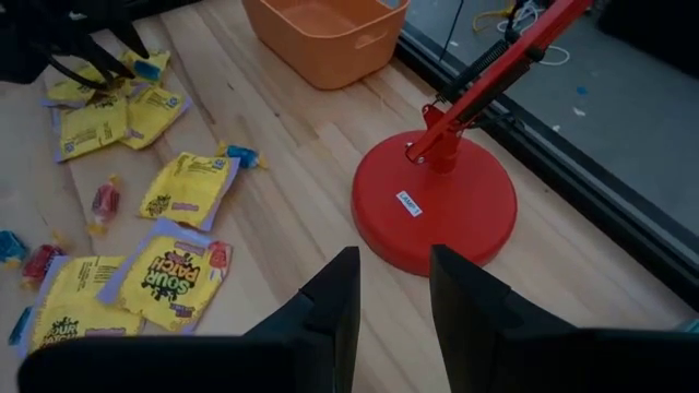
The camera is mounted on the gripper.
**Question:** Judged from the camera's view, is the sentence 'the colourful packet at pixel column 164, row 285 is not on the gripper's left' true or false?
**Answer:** false

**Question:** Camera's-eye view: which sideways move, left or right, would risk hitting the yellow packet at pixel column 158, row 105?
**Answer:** left

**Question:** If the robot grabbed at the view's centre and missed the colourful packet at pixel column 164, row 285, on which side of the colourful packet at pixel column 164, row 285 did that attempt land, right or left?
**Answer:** right

